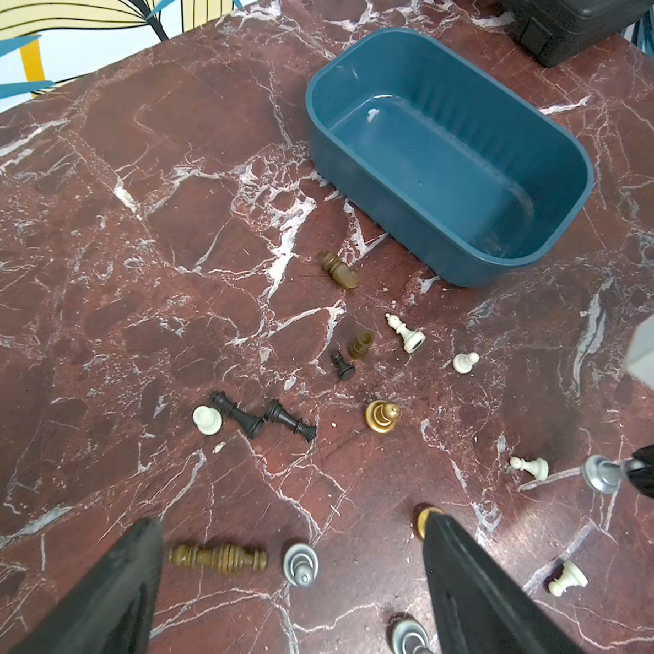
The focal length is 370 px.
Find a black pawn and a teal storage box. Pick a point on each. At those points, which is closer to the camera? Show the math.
Black pawn: pixel (251, 423), depth ≈ 28.6 cm
Teal storage box: pixel (471, 177), depth ≈ 39.0 cm
Depths: 28.6 < 39.0
Closer: black pawn
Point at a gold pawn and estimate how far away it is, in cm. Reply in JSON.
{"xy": [229, 558], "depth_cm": 25.3}
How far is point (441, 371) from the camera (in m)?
0.322
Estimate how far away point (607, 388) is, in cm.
32.5
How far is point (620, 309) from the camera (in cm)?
35.3
